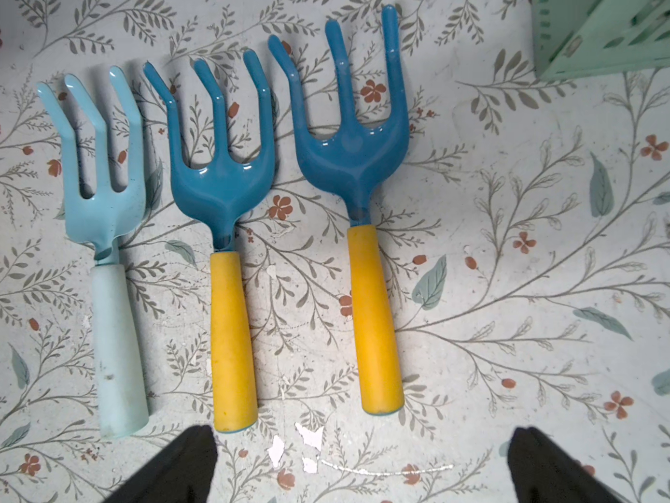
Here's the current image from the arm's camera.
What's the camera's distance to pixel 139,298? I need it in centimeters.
24.5 centimetres

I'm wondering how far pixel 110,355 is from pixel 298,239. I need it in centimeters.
13.8 centimetres

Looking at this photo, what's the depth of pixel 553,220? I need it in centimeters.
18.8 centimetres

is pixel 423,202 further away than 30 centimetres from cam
nope

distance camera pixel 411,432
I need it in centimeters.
20.3 centimetres

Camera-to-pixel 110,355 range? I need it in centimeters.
22.3 centimetres

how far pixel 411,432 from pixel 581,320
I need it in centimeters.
12.4 centimetres

